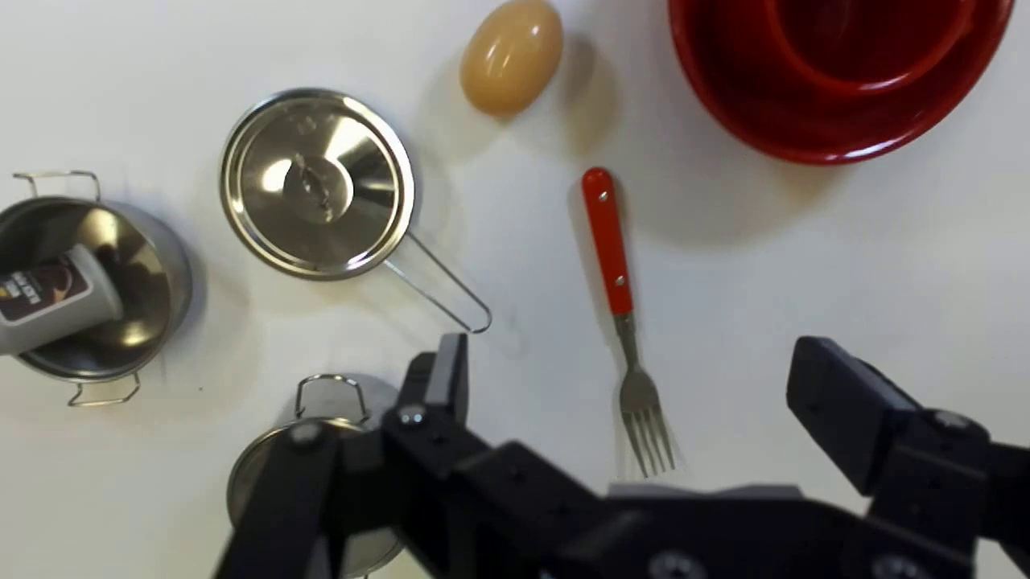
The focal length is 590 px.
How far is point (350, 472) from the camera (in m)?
0.108
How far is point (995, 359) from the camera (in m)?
0.372
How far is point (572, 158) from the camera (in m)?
0.332
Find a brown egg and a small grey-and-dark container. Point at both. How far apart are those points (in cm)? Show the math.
Brown egg: pixel (513, 56), depth: about 27.9 cm
Small grey-and-dark container: pixel (61, 298), depth: about 29.1 cm
Difference in the image plane: about 25.1 cm
Depth difference = 29.1 - 27.9 = 1.2 cm
Straight-line distance = sqrt(difference in the image plane^2 + depth difference^2) = sqrt(25.1^2 + 1.2^2) = 25.1 cm
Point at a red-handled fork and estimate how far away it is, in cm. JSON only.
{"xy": [611, 250], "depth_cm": 33.4}
